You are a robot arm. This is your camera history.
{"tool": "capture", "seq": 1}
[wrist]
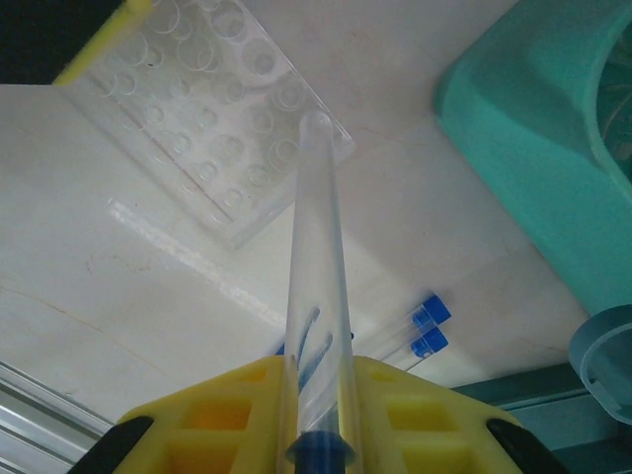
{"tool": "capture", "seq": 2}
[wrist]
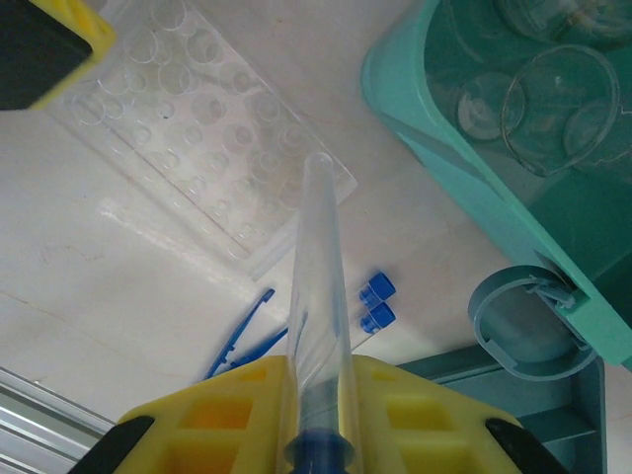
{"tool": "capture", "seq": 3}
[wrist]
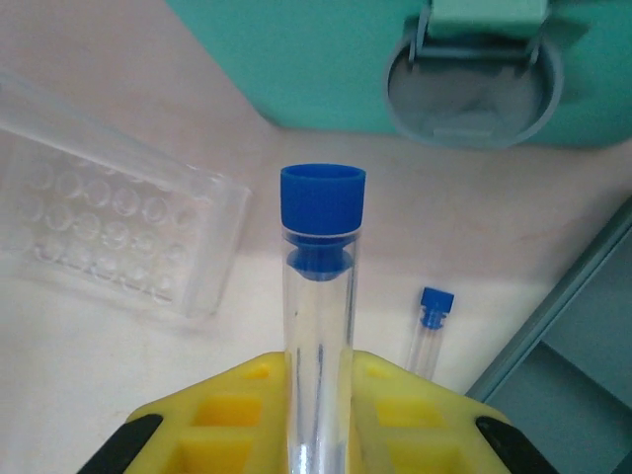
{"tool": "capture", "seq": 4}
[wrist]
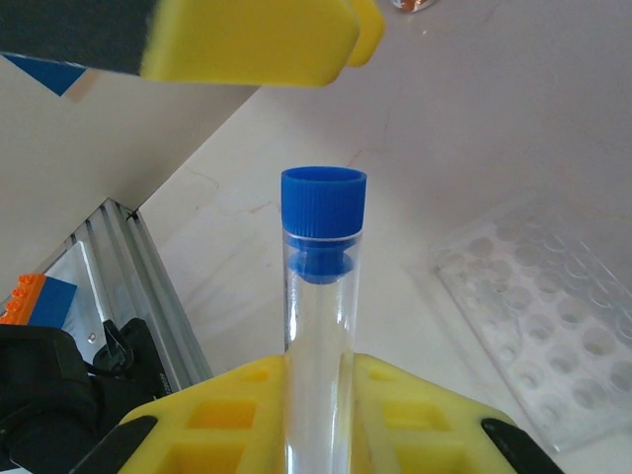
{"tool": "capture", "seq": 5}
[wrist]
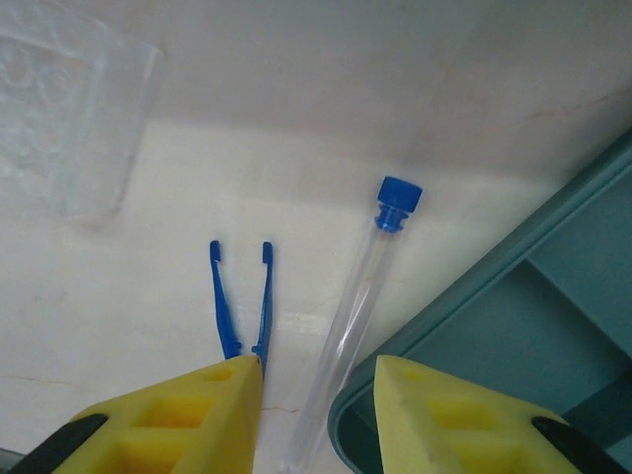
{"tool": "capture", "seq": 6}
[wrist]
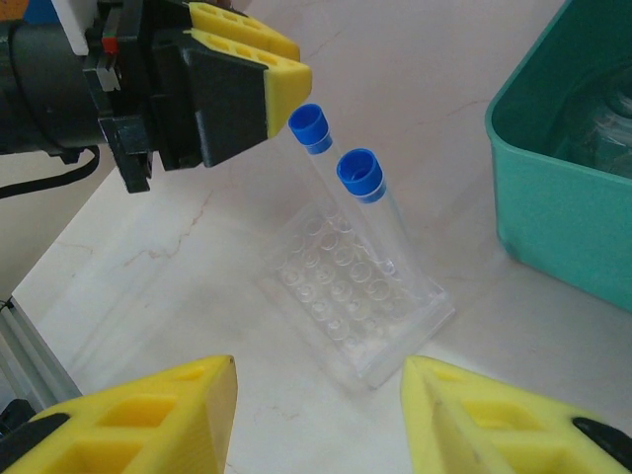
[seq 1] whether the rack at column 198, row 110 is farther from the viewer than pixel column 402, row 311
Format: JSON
{"value": false}

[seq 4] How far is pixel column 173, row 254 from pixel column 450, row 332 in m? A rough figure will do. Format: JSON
{"value_m": 0.30}

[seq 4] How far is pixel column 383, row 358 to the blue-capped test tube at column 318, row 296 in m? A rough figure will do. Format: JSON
{"value_m": 0.22}

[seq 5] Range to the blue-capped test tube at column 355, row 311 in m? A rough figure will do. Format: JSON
{"value_m": 0.17}

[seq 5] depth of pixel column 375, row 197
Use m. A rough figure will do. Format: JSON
{"value_m": 0.16}

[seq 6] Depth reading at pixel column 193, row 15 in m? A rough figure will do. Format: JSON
{"value_m": 0.19}

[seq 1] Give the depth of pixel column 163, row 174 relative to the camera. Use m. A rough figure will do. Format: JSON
{"value_m": 0.21}

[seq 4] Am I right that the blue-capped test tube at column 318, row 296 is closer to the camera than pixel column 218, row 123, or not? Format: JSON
{"value": true}

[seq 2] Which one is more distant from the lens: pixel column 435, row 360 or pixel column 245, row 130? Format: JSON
{"value": "pixel column 435, row 360"}

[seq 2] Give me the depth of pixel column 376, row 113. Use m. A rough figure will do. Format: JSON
{"value_m": 0.21}

